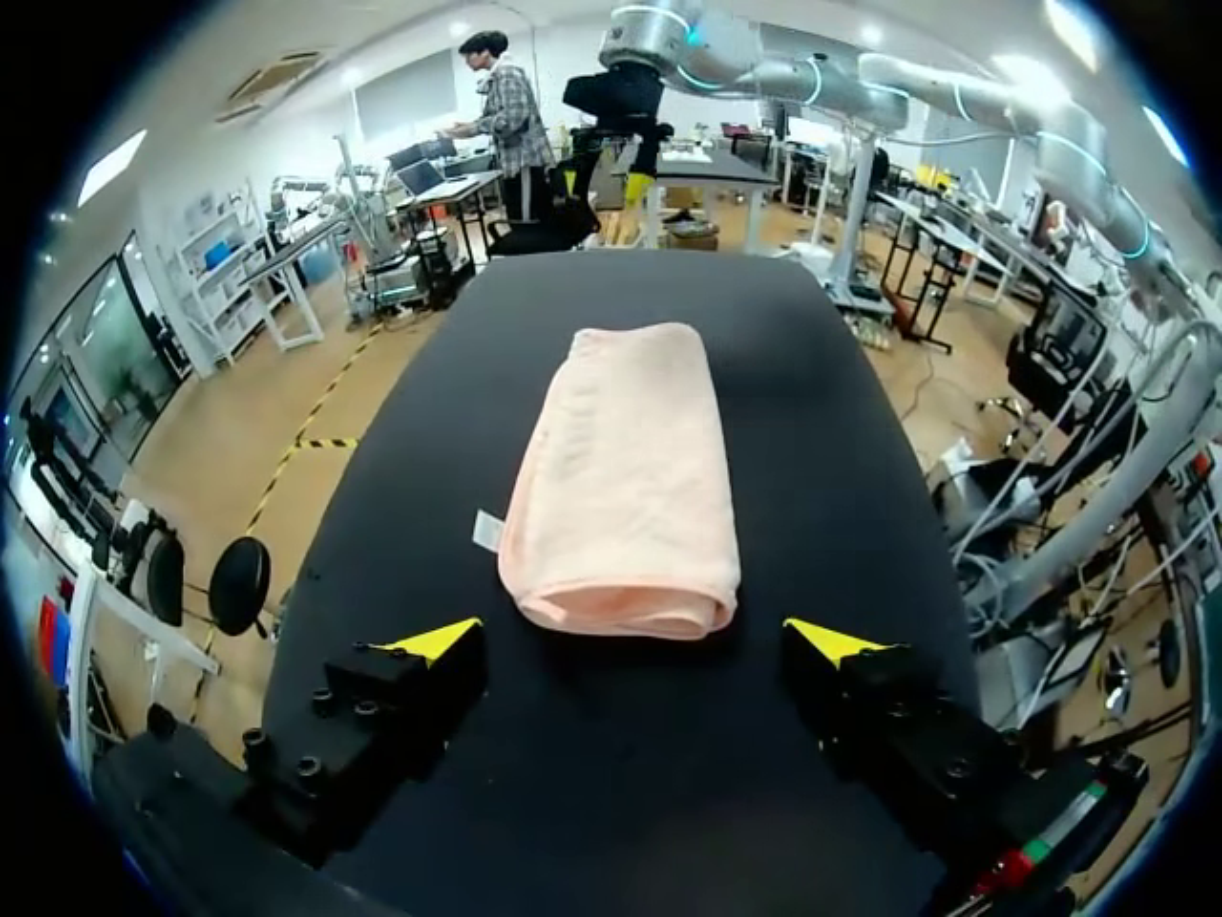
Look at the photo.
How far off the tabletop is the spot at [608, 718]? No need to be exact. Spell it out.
zero centimetres
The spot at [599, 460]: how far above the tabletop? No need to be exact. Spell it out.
four centimetres
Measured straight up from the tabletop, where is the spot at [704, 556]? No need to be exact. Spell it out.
five centimetres
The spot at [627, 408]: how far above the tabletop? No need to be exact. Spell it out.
four centimetres
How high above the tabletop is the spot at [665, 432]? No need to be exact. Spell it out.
four centimetres
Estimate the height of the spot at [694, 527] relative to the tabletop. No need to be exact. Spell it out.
five centimetres
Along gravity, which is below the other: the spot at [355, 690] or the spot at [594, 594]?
the spot at [594, 594]
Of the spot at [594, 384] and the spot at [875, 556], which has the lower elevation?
the spot at [875, 556]
